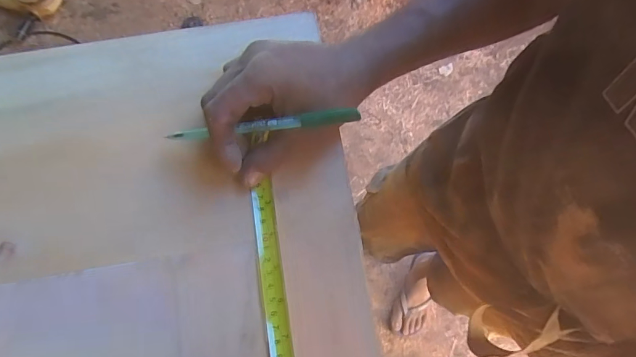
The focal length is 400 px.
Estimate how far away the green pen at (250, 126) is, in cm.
28.8
